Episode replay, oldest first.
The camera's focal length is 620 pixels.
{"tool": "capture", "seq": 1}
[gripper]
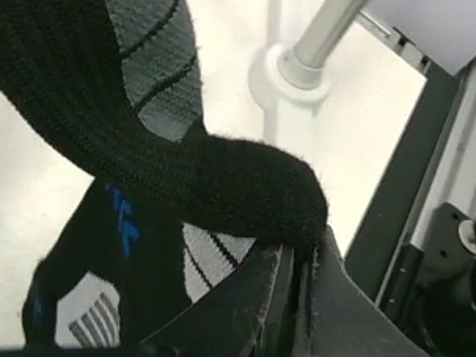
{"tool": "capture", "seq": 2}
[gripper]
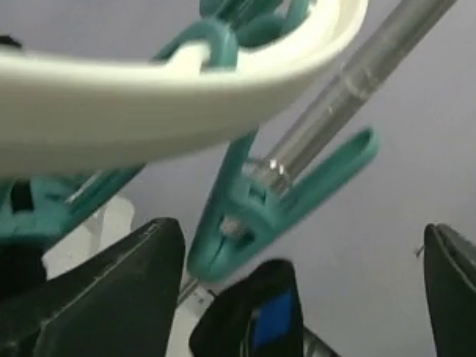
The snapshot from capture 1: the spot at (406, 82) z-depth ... 54cm.
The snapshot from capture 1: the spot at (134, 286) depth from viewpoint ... 17cm.
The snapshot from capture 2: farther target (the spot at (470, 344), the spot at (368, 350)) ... The spot at (368, 350).
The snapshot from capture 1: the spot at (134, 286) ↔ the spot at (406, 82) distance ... 43cm.
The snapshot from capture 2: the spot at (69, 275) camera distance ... 11cm.
